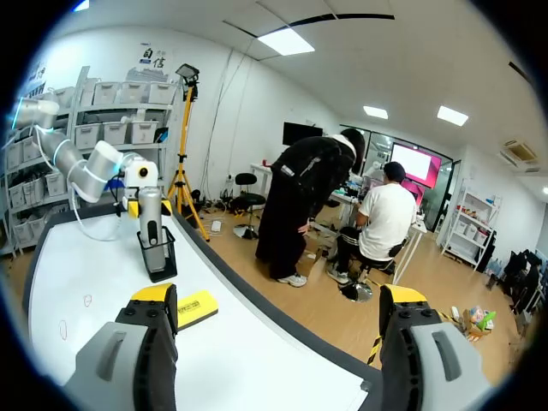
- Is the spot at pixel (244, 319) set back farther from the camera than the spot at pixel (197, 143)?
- No
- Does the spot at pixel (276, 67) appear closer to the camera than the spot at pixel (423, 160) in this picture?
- No
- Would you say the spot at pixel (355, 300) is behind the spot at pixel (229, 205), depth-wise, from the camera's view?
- No
